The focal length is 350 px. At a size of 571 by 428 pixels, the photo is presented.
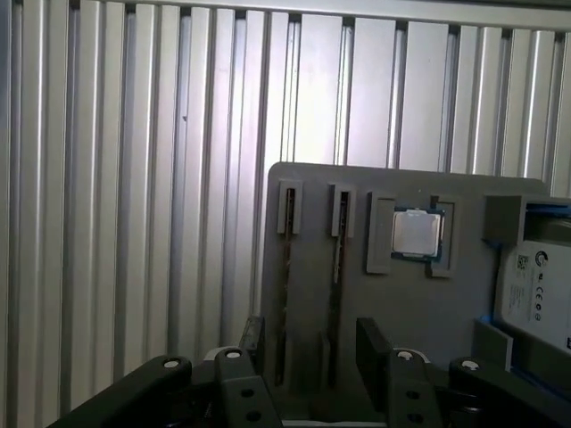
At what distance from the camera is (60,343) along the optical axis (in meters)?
0.266

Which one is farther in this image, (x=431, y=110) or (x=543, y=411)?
(x=431, y=110)

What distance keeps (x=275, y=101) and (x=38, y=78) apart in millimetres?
173

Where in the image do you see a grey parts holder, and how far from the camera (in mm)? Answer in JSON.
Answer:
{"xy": [321, 214], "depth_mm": 253}

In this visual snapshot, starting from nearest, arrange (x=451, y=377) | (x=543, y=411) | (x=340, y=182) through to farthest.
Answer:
(x=543, y=411) < (x=451, y=377) < (x=340, y=182)

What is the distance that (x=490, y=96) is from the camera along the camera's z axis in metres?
0.260

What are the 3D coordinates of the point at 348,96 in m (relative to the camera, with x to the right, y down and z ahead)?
(0.046, -0.089, 0.259)

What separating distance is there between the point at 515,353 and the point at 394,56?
0.223 m

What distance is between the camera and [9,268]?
0.263m

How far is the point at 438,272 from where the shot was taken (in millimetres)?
248

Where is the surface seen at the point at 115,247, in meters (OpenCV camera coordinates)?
(-0.127, 0.022, 0.261)

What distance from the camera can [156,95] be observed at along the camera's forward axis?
25.7cm

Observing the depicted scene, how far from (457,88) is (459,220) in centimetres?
9.9

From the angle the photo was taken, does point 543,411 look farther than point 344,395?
No

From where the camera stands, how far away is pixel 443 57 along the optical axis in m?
0.258

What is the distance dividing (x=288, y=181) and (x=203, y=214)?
0.239 ft

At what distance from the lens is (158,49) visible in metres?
0.255

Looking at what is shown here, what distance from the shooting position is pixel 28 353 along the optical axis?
0.871ft

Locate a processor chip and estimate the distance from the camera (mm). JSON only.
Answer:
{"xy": [417, 233], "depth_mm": 248}
